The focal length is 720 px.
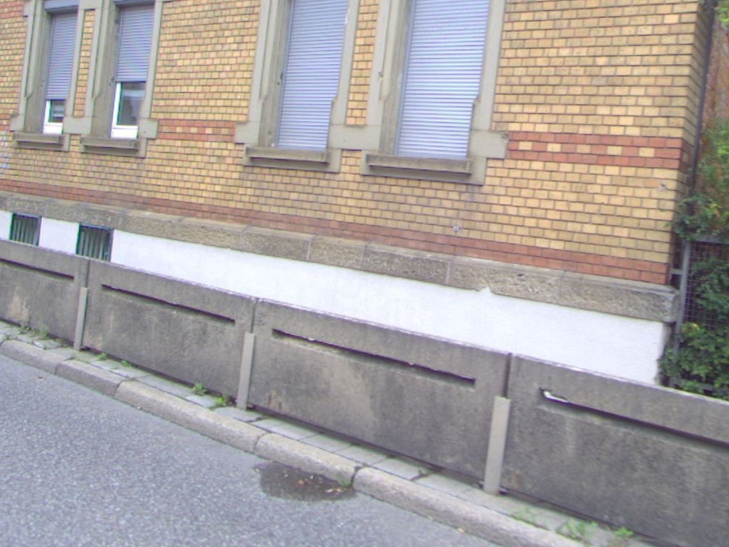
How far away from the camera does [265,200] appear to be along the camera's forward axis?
25.8ft

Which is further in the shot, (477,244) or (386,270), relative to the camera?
(386,270)

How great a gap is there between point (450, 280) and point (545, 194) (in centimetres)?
111

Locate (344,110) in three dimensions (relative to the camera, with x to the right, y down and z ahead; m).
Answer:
(-0.18, -1.56, 7.16)

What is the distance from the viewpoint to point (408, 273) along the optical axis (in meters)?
6.55

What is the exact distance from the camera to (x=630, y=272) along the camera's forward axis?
17.6 ft

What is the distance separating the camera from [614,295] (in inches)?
210

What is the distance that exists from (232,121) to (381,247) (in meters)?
2.56

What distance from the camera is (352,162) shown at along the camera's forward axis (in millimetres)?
7115

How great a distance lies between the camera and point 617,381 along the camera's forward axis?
17.4 ft

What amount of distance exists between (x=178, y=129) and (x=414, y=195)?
3.54m

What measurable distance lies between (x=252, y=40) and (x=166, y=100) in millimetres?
1529

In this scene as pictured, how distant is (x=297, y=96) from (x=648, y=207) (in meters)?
4.17

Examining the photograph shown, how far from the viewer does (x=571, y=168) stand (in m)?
5.66

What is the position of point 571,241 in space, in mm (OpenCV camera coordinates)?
(1683, -250, 5661)

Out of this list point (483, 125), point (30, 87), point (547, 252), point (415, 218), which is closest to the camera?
point (547, 252)

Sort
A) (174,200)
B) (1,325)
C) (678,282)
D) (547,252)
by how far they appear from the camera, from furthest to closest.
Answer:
1. (174,200)
2. (1,325)
3. (547,252)
4. (678,282)

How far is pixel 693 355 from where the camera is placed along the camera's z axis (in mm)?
5154

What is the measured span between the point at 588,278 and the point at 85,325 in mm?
4399

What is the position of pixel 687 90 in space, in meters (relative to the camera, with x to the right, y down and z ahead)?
(2.43, -1.33, 5.08)

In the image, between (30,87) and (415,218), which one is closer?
(415,218)

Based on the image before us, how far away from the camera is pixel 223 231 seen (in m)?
8.13

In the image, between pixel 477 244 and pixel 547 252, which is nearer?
pixel 547 252
